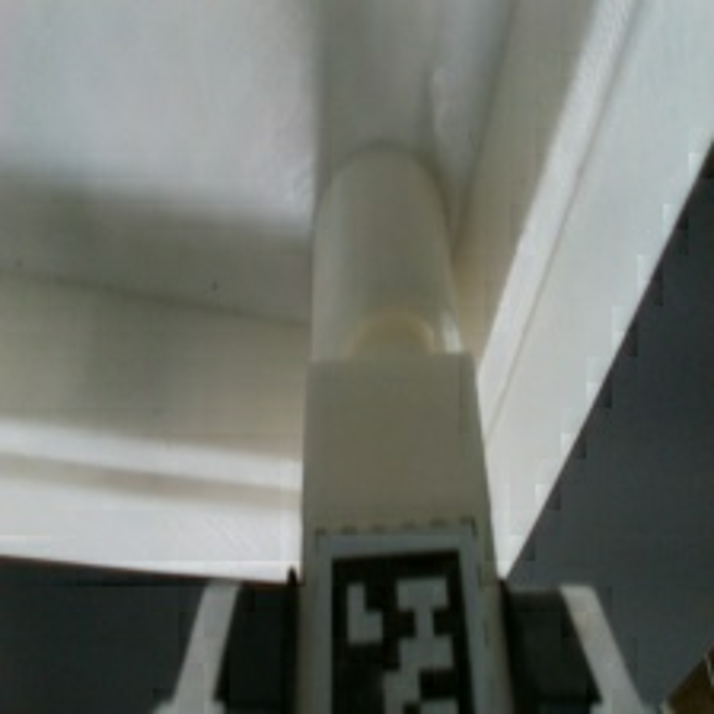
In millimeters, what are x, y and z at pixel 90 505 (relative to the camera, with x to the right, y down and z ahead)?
(-68, 22, 127)

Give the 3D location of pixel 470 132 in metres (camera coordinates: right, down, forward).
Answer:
(0.025, -0.028, 0.115)

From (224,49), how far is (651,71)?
79 mm

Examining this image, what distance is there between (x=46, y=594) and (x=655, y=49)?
0.224 meters

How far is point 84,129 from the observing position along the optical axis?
0.364 feet

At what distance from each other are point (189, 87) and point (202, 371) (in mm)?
39

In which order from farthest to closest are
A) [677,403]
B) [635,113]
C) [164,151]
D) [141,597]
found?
[141,597] > [677,403] > [164,151] > [635,113]

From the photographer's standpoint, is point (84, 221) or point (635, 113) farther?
point (84, 221)

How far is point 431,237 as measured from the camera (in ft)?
0.361

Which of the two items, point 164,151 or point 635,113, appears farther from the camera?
point 164,151

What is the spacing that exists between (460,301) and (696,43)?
5.6cm

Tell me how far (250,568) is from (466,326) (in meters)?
0.072

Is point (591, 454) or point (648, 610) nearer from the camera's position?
point (591, 454)

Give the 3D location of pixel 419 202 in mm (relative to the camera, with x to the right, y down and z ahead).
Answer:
(13, -19, 112)

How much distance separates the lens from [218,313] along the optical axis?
0.134 m

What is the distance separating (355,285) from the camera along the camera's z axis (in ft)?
0.341

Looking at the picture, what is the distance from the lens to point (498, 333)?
104mm

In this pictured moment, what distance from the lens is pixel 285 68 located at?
0.350 ft

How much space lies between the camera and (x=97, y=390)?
0.118 meters

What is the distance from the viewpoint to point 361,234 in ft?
0.353

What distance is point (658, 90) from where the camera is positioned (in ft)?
0.269

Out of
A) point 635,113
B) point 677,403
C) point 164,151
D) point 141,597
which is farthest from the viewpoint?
point 141,597

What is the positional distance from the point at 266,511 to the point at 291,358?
0.92 inches
